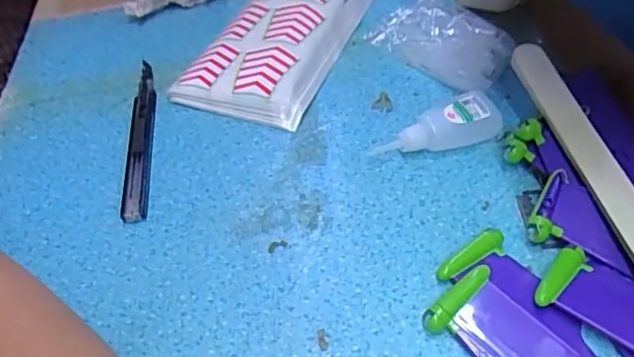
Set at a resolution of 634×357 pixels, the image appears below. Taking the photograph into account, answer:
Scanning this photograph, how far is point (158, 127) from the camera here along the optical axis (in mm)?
410

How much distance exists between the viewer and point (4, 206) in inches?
14.66

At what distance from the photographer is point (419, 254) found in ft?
1.059

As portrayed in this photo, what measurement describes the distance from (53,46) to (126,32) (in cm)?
6.3

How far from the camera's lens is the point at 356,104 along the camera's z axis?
40.6cm

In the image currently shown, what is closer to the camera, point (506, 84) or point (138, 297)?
point (138, 297)

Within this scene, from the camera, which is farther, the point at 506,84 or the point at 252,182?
the point at 506,84

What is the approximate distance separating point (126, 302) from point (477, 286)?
0.189m

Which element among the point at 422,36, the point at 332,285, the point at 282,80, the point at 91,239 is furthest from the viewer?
the point at 422,36

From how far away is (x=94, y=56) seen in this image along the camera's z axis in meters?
0.469

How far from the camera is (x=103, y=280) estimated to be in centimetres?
32.7

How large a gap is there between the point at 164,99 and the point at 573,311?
0.304m

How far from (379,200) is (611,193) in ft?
0.419

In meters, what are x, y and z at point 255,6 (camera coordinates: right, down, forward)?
(-0.051, -0.142, 0.474)

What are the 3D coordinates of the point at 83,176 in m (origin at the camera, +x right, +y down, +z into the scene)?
(-0.157, -0.002, 0.384)

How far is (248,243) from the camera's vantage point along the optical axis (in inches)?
13.30

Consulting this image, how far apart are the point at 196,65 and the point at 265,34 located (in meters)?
0.059

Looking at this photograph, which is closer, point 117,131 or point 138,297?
point 138,297

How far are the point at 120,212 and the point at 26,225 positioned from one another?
0.060 m

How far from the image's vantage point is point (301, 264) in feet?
1.066

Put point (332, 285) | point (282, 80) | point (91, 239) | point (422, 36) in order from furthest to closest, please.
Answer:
1. point (422, 36)
2. point (282, 80)
3. point (91, 239)
4. point (332, 285)

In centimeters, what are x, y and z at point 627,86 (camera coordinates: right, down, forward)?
(18.8, -5.5, 34.6)

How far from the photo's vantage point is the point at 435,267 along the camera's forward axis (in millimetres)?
314
